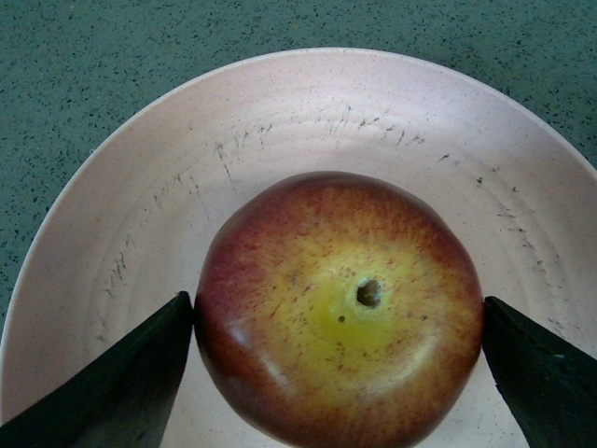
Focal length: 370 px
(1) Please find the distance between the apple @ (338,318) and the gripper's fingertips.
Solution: 2.4 cm
